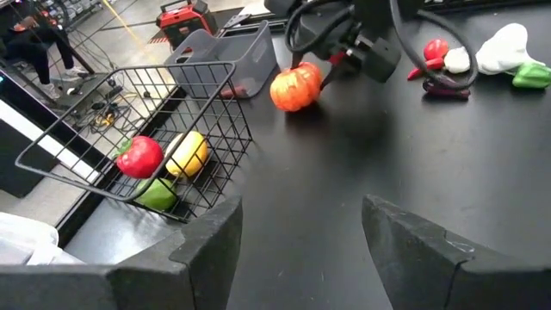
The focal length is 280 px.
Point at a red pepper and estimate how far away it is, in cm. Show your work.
Pixel: (140, 156)
Opposite edges: (126, 174), (152, 139)
Size in the image = √((152 − 126)² + (174 − 139)²) = 44 px
True size ≈ 6.7 cm
Distance from the camera = focal length × true size ÷ size in the image = 280 × 6.7 ÷ 44 = 42.6 cm
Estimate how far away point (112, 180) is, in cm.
49.5
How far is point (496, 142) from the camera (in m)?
0.314
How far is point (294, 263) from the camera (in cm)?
30.1
